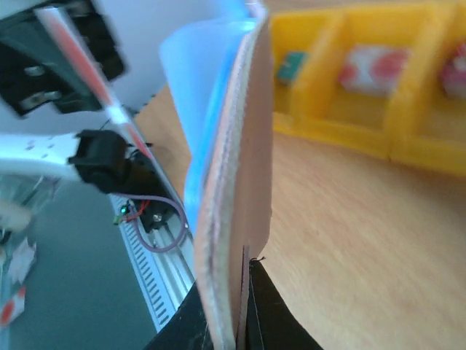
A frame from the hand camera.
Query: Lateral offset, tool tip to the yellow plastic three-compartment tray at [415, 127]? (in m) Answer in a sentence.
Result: The horizontal offset in the image from the tool tip to the yellow plastic three-compartment tray at [415, 127] is 0.198 m to the right.
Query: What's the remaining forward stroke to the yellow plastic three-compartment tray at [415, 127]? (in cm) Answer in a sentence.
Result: The along-axis distance from the fingertips to the yellow plastic three-compartment tray at [415, 127] works out to 23.0 cm.
